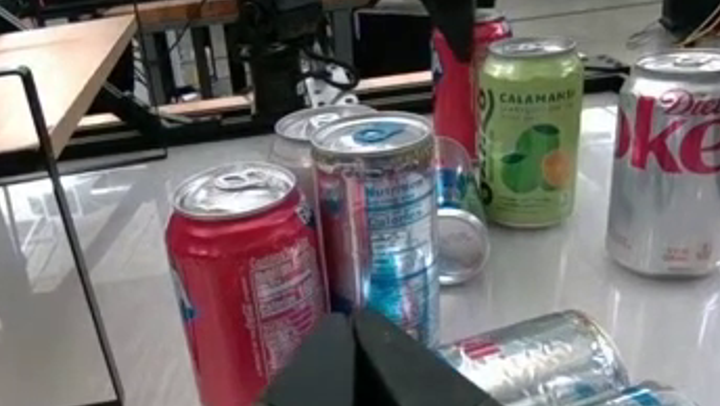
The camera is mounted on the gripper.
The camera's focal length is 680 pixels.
Say the depth of the surface at (x=122, y=312).

~43.7 centimeters

Say the depth of the surface at (x=643, y=32).

~289.3 centimeters

Say the depth of the surface at (x=147, y=241).

~53.2 centimeters

Say the depth of the surface at (x=38, y=369).

~38.4 centimeters

Say the depth of the surface at (x=49, y=49).

~49.4 centimeters

Say the depth of the surface at (x=451, y=176).

~46.0 centimeters

